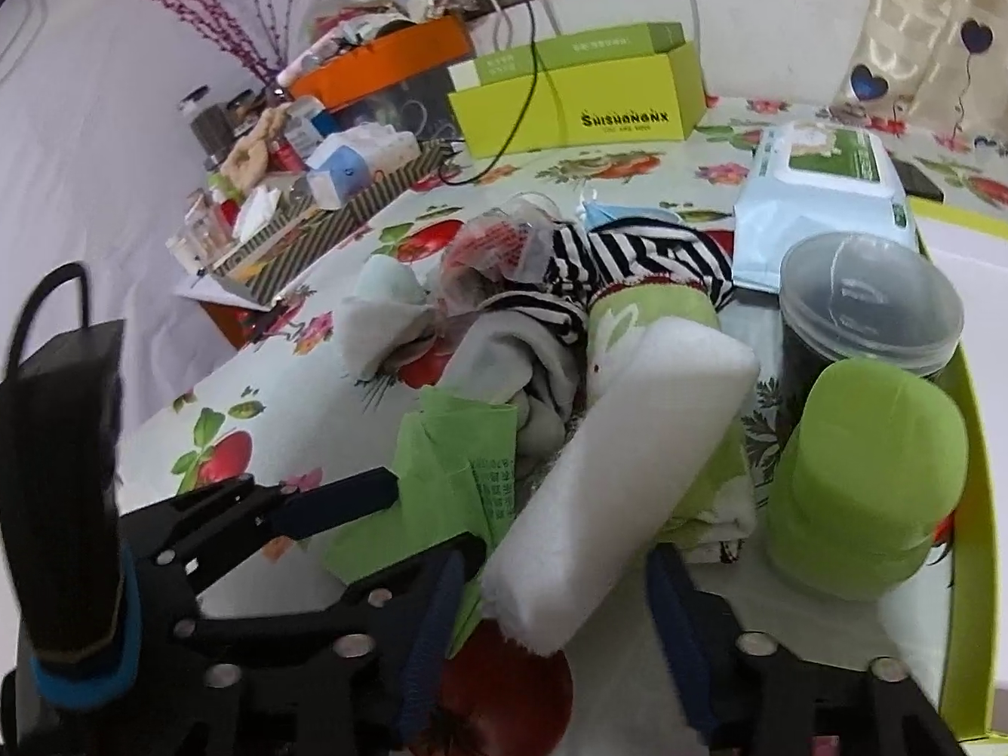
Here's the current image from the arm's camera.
Operator: Facing the same way as the lens, would the white foam roll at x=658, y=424 be off to your left or right?
Robot: right
Operator: Hit the white foam roll from its left side, as seen in the image: would it move toward the picture's middle?
Robot: no
